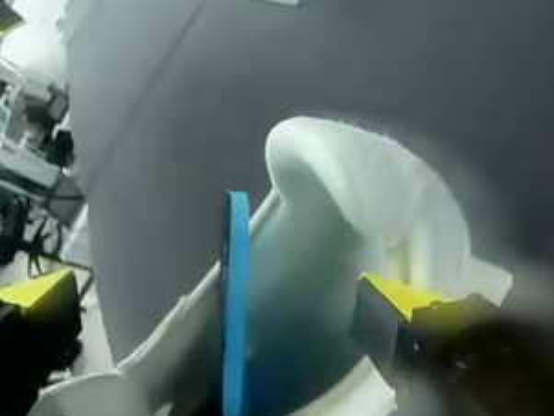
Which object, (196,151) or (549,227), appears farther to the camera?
(196,151)

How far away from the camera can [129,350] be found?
0.328m

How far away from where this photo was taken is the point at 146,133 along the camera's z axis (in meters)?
0.455

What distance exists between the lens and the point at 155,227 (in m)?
0.366

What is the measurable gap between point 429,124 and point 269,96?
0.147m

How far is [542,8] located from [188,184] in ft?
1.023

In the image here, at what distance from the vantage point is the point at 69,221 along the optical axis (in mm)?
1837

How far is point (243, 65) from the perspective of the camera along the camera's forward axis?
0.346 m

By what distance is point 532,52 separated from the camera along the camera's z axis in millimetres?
161

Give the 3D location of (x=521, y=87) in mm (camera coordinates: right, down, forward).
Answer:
(128, -54, 164)

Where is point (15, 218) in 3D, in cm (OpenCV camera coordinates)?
(-211.5, 16.9, 268.3)

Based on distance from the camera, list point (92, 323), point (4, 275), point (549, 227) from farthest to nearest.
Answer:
1. point (4, 275)
2. point (92, 323)
3. point (549, 227)

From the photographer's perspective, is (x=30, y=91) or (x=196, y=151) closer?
(x=196, y=151)

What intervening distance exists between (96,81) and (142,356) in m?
0.761

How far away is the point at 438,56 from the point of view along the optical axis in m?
0.204

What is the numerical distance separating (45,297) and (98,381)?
54 mm

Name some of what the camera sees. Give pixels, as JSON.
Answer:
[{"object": "blue insole", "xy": [236, 317]}, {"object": "shoe", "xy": [363, 188]}]

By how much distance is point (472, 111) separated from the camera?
0.183 meters
